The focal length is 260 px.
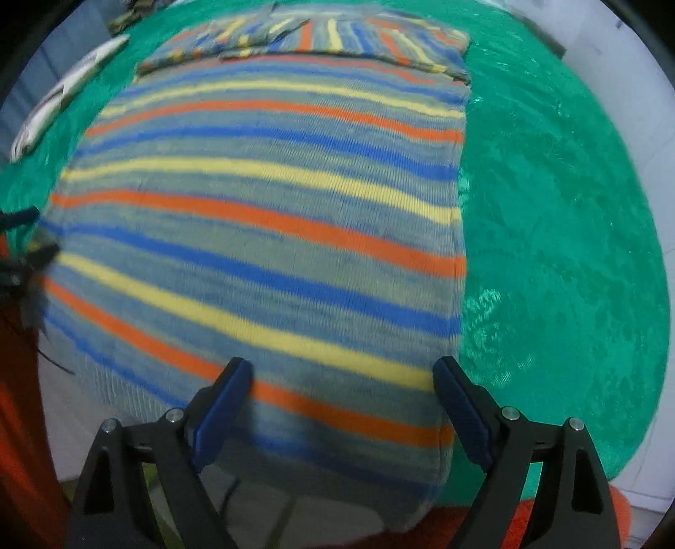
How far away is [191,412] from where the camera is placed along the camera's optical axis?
69 millimetres

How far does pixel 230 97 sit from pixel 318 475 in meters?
0.24

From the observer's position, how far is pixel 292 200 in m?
0.12

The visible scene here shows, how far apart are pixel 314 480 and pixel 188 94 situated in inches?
10.76

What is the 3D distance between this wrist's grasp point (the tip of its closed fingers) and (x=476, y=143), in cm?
15.5

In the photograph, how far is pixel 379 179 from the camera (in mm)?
122

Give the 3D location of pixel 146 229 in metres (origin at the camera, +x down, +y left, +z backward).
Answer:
(-0.034, 0.112, -0.117)

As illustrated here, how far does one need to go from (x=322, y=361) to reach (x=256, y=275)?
0.05 metres

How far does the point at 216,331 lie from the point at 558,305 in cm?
17.8

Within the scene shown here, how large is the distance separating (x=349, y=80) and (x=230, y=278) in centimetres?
15.6

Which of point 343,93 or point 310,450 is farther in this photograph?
point 343,93

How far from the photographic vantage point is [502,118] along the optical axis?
0.14 m

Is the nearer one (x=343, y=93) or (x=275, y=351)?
(x=275, y=351)

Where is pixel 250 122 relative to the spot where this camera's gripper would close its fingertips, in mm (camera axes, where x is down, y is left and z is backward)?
(-139, 56, -1)

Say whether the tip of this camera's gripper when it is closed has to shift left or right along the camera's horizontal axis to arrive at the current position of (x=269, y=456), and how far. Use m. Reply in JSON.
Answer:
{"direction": "left", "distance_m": 0.033}

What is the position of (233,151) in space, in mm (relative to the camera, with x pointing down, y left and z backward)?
(-78, 60, -125)

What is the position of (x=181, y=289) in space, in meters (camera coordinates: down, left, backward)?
(0.000, 0.078, -0.112)

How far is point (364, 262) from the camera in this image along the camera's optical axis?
11.4 centimetres

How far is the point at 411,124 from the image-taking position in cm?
13.2

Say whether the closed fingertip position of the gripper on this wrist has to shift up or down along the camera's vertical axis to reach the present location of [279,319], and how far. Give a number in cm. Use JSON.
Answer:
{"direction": "up", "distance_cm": 2.3}

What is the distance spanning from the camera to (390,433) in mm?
101

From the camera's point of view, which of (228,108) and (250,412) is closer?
(250,412)

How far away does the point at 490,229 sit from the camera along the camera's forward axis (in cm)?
11.6

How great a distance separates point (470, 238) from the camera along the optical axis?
0.375ft

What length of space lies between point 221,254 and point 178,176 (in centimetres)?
6.5
